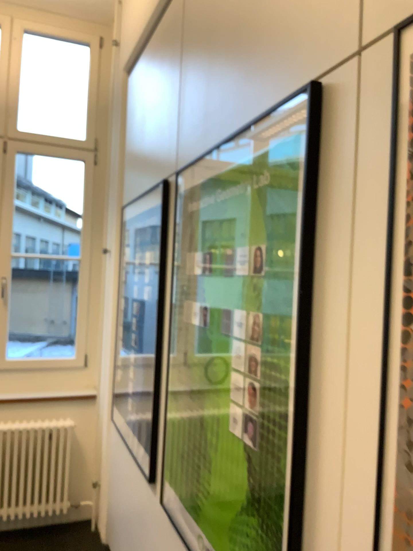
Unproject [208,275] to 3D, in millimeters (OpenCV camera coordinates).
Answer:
(9, 19, 1447)

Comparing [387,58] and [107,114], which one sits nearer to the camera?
[387,58]

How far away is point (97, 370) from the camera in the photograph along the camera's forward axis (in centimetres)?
334

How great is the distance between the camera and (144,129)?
2.37m

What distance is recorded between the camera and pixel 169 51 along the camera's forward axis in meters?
2.09

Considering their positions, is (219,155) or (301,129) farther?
(219,155)

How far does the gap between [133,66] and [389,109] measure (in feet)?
6.93

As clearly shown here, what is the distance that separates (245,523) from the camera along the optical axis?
1.14 m

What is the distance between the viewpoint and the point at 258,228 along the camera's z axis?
1180 mm

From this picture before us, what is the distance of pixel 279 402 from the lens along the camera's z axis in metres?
1.04

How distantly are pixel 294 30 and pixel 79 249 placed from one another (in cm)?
276

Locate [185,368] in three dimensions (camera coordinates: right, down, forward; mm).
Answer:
(-72, 343, 1619)

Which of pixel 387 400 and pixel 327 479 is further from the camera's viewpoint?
pixel 327 479

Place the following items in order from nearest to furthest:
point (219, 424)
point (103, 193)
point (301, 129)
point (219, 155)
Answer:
1. point (301, 129)
2. point (219, 424)
3. point (219, 155)
4. point (103, 193)

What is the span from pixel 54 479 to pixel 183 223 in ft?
7.49

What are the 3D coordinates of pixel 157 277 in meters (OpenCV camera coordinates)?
(-0.21, 0.03, 1.97)

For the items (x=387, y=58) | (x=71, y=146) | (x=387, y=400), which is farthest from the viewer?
(x=71, y=146)

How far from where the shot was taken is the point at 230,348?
4.21 feet

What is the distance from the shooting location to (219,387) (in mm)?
1327

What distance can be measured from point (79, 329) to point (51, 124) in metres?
2.52

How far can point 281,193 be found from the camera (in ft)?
3.49

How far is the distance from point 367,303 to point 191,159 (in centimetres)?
106

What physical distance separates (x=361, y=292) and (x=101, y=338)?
7.79 feet
